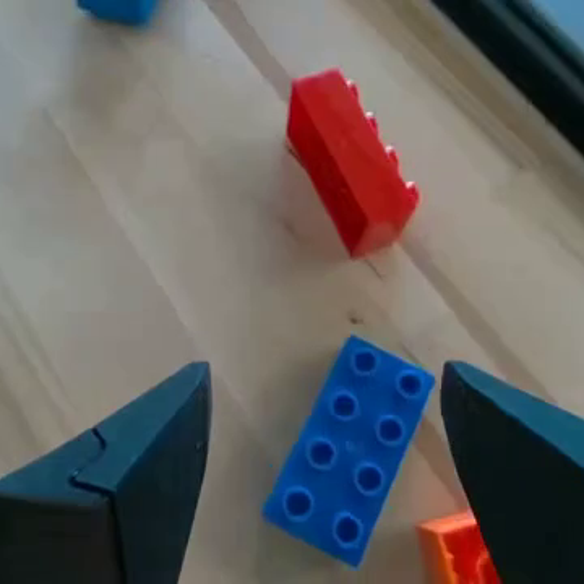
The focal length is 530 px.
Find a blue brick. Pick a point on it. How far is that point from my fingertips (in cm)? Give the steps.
Where the fingertips would meet: at (331, 384), depth ~ 10.9 cm
Blue brick: at (349, 446), depth ~ 16.5 cm
Forward = object depth - fingertip depth = 16.5 - 10.9 = 5.6 cm
Right of the fingertips ~ 1.1 cm
Down from the fingertips ~ 2.9 cm
Distance = sqrt(forward**2 + right**2 + down**2) = sqrt(5.6**2 + 1.1**2 + 2.9**2) = 6.4 cm
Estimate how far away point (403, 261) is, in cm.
21.6
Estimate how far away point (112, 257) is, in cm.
20.5
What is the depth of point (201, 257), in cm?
21.1
